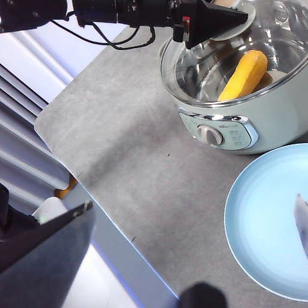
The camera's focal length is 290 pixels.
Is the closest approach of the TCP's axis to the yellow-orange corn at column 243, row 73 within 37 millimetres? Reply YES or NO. NO.
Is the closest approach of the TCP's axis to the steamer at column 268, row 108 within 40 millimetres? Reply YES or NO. NO.
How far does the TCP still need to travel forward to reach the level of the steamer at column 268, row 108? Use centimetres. 23.9
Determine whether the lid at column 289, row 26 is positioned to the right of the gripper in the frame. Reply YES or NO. YES.
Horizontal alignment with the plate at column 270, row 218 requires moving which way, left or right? right
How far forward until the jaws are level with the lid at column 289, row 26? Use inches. 15.1
